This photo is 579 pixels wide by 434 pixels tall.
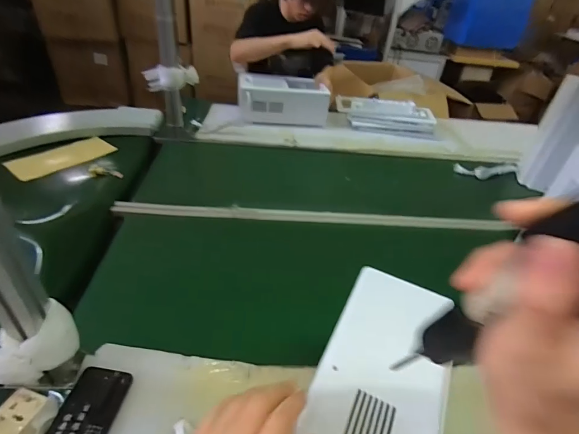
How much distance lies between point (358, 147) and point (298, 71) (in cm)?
51.4

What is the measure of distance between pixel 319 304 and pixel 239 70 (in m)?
1.655

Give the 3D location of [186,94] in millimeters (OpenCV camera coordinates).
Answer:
(-645, -769, 2166)

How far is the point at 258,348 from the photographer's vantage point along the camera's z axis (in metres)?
0.773

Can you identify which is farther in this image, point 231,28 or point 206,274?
point 231,28

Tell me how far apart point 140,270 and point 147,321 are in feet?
0.346

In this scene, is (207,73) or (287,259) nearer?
(287,259)

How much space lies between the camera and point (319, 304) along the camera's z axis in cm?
81.2

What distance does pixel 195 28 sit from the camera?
198.4 cm

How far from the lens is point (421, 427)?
1.088 ft

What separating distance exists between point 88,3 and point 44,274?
1.739 metres

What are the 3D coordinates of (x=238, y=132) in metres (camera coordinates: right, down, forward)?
(-0.203, -0.334, 1.365)

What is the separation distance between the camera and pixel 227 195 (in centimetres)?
134.0

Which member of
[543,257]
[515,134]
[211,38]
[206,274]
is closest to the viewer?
[543,257]

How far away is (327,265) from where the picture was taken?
0.830 metres

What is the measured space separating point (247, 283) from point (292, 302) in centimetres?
11.7

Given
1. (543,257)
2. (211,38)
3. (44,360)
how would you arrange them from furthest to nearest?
(211,38) → (44,360) → (543,257)

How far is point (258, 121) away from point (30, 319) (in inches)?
42.70

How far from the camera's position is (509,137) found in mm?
1435

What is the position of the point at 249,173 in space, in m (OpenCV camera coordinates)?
(-0.159, -0.173, 1.363)

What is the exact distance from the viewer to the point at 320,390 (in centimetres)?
35.7

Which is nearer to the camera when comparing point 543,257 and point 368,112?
point 543,257

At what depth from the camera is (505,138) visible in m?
1.446
